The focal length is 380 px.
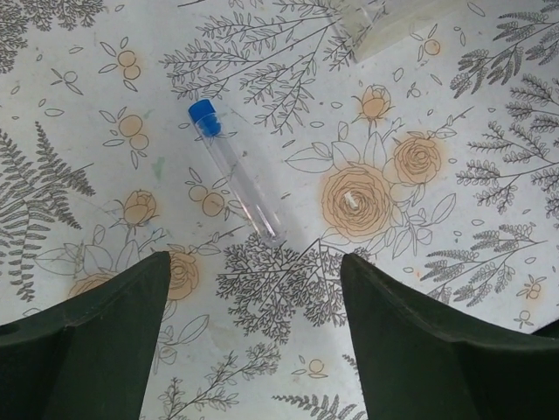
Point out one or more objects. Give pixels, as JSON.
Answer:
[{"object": "clear blue-capped tube", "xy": [237, 171]}]

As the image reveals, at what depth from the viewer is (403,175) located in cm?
21.0

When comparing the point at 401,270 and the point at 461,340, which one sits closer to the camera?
the point at 461,340

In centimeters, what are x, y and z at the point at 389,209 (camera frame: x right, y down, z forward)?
(6.0, 0.0, 20.8)

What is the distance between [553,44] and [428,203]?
0.120 metres

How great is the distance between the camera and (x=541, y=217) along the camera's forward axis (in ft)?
0.711

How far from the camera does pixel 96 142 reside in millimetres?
195

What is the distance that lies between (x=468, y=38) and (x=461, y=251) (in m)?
0.121

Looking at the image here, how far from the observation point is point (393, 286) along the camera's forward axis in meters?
0.107

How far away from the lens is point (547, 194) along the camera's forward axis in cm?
21.8

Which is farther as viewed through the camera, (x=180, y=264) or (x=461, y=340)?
(x=180, y=264)

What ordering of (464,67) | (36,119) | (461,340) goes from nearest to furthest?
(461,340) → (36,119) → (464,67)

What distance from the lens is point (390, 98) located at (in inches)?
8.34

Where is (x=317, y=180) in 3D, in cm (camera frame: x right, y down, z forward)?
(2.0, -1.6, 20.5)

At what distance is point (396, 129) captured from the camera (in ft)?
0.693

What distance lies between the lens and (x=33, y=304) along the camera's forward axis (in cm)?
18.7

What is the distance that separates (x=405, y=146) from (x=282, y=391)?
5.85 inches

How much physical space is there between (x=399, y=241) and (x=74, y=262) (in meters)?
0.174
